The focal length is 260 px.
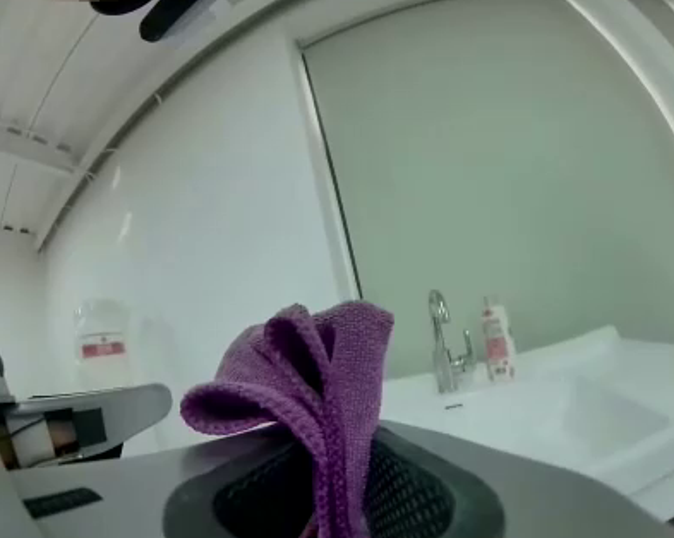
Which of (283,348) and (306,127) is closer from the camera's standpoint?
(283,348)

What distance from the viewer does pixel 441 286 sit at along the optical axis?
835 millimetres

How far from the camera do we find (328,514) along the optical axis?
0.069 meters

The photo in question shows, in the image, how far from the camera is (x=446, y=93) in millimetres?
925

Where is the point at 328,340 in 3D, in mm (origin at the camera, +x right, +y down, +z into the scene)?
(-3, 26, 93)

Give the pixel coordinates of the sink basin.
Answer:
(597, 408)

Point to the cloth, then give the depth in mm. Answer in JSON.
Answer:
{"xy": [316, 427], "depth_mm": 81}

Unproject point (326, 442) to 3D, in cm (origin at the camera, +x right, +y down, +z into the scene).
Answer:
(-0.4, 6.0, 7.9)

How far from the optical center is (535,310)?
2.330 feet

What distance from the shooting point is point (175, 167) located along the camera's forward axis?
4.069 feet

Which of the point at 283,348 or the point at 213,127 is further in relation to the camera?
the point at 213,127

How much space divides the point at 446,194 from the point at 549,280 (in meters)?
0.459

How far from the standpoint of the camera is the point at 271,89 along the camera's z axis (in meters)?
1.071

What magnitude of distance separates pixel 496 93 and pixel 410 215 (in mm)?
652

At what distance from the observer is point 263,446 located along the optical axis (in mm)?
73

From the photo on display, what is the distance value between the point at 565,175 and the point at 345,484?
1124 mm

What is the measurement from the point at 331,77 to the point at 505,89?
2.616 feet

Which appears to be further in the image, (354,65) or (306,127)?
(354,65)

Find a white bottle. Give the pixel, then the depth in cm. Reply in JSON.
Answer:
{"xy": [493, 336], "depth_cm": 56.2}

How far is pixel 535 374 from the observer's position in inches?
19.66
